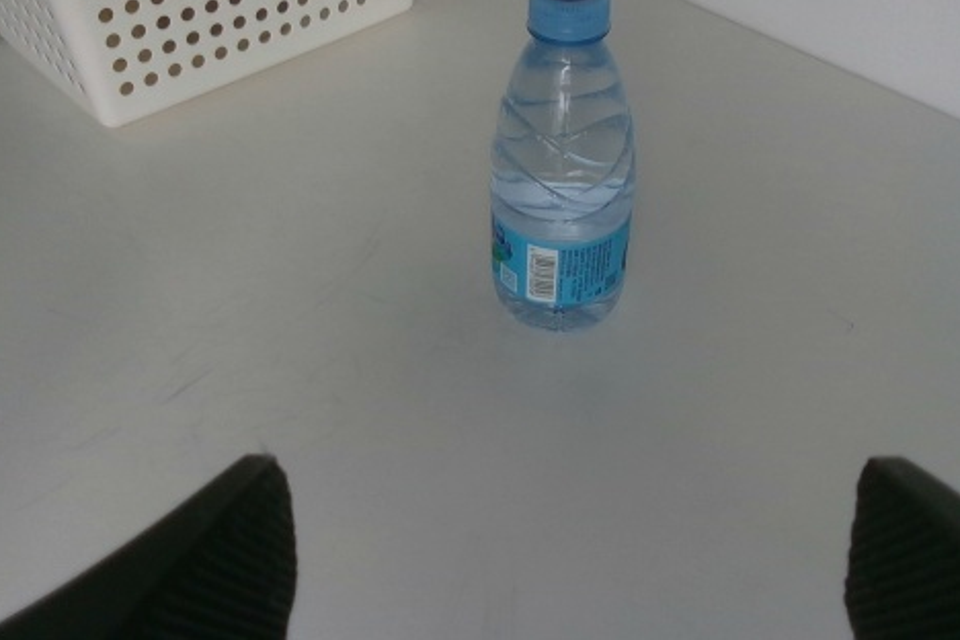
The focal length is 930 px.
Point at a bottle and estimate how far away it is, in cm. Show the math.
Location: (563, 169)
Edges: (493, 150), (634, 150)
Size in pixels = 634 - 493 = 141 px
Actual size: about 6.1 cm
Distance from the camera = focal length * actual size / size in pixels = 930 * 6.1 / 141 = 40.2 cm
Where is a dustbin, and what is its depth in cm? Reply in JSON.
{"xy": [224, 5], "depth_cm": 56.5}
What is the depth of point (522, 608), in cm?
35.1
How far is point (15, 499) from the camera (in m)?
0.381
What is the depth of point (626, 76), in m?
0.623
